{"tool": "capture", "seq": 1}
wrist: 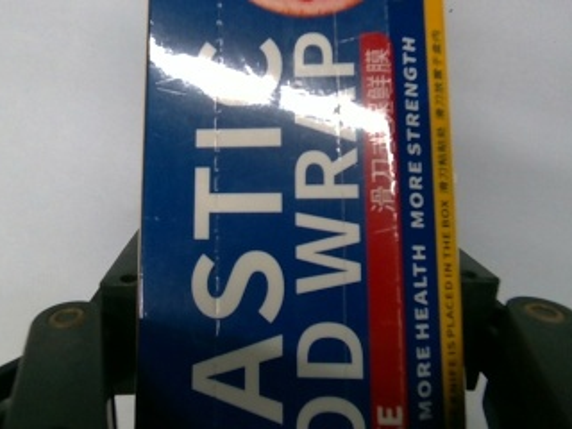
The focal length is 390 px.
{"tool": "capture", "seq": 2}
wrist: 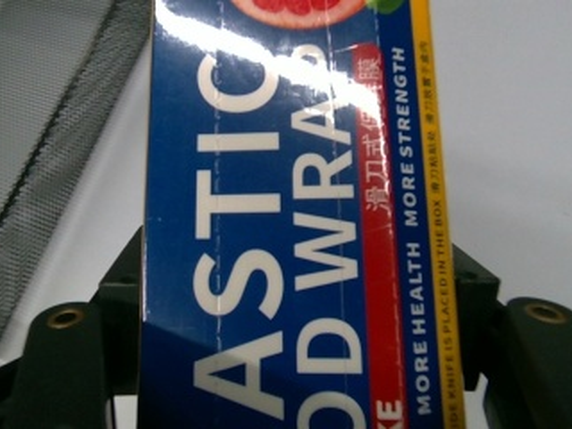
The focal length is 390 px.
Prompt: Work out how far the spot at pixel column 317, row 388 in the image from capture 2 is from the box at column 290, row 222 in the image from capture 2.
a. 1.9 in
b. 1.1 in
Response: b

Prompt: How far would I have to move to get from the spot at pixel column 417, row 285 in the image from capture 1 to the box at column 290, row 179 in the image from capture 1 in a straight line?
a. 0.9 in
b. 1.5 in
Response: a

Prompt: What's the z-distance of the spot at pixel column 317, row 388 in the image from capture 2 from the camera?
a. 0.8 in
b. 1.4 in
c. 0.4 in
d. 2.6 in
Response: d

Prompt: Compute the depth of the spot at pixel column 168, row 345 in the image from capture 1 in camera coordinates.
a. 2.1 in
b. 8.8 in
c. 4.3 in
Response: a

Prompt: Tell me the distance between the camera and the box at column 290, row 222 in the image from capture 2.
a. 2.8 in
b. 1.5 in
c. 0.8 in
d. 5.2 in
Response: a

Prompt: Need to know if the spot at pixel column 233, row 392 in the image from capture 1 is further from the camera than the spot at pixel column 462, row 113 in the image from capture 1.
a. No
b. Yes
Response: a

